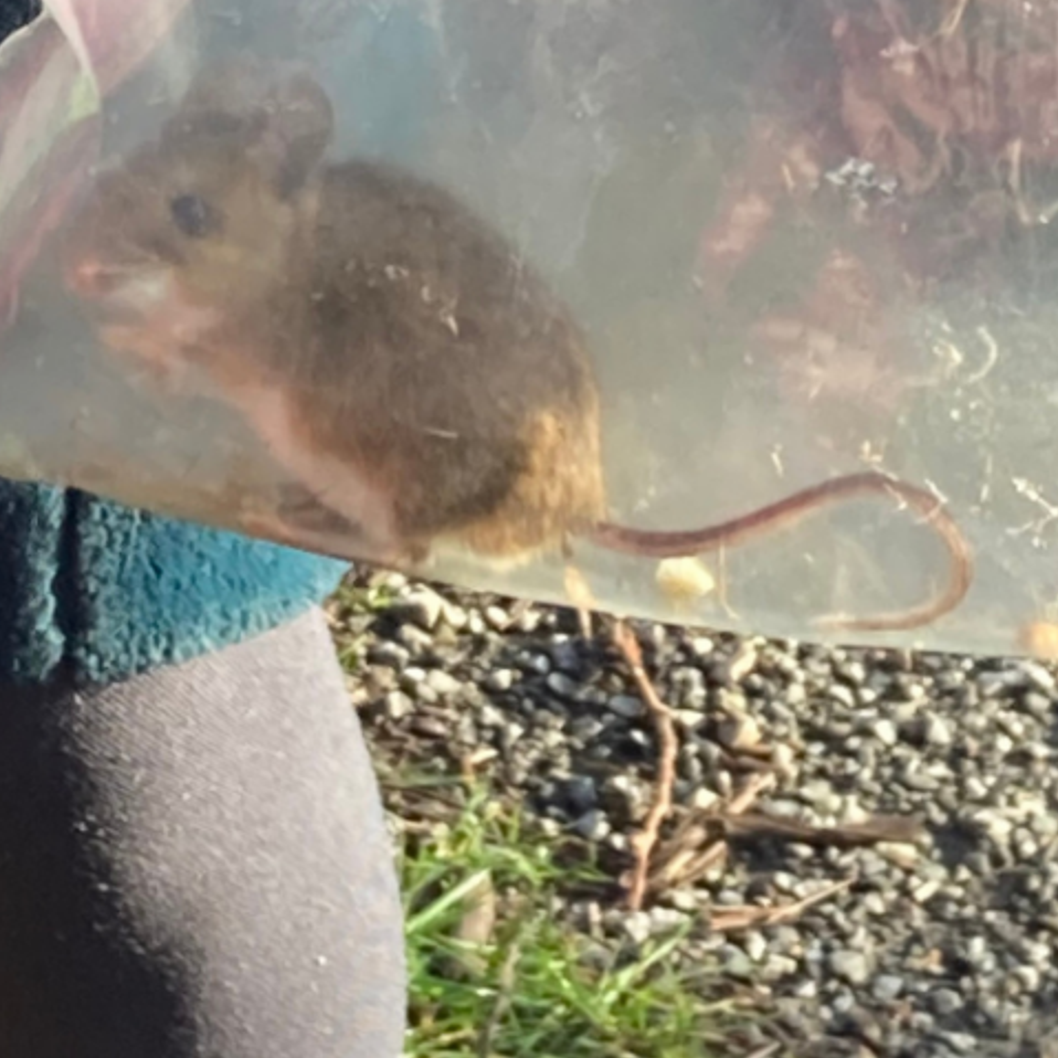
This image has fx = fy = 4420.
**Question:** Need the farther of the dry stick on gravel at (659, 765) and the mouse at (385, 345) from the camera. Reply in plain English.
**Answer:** The more distant is the dry stick on gravel.

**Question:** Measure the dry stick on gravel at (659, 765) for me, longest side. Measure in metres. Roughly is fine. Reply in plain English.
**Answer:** It's 0.09 m long.

